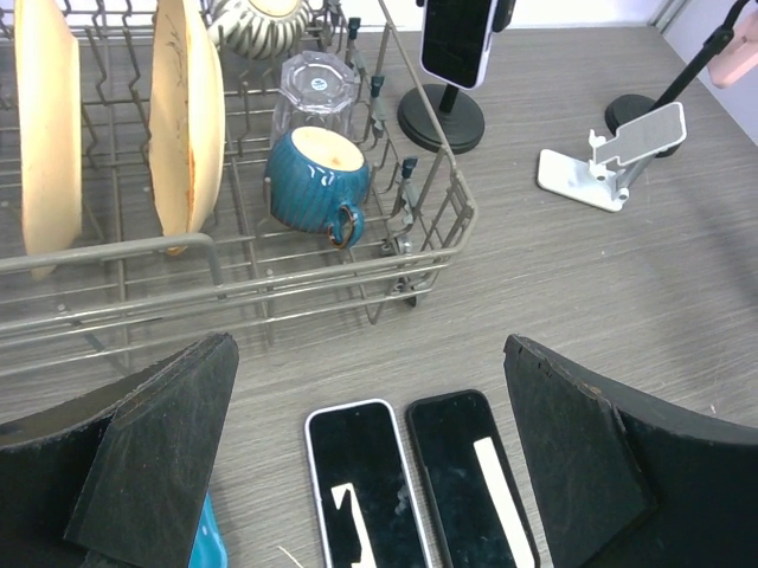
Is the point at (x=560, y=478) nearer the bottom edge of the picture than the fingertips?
Yes.

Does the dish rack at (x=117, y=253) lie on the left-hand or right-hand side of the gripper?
I'm going with left.

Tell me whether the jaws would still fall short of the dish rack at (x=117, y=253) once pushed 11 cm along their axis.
no

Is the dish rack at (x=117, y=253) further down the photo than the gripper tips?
No.

